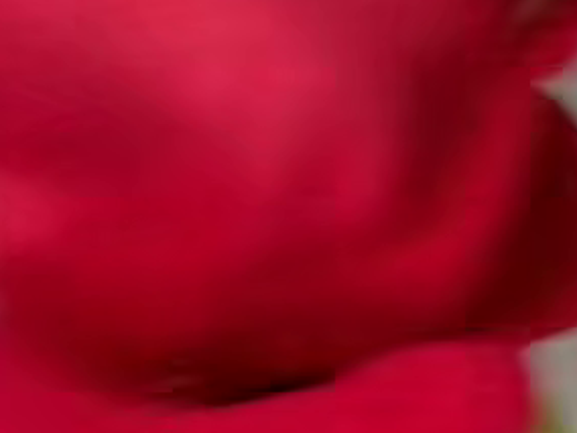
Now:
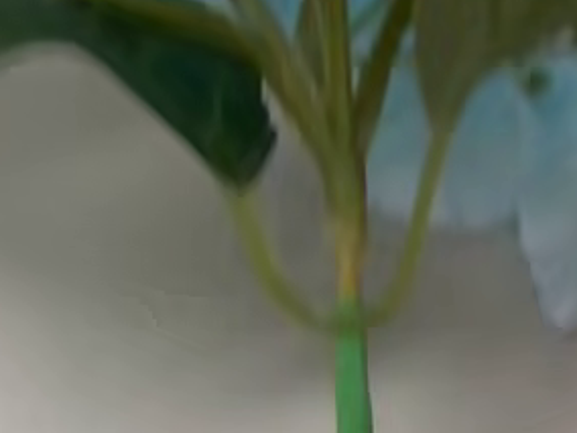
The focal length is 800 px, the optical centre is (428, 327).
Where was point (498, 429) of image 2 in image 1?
out of view
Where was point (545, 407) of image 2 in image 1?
out of view
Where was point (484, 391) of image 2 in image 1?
out of view
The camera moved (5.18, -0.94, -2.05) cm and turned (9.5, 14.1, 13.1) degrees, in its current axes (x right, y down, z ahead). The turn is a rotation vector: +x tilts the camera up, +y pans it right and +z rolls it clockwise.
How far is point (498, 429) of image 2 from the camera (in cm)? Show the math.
In image 1: out of view, so can't triangulate
Estimated depth ≈ 14.0 cm
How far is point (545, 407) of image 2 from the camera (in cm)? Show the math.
In image 1: out of view, so can't triangulate
Estimated depth ≈ 14.2 cm
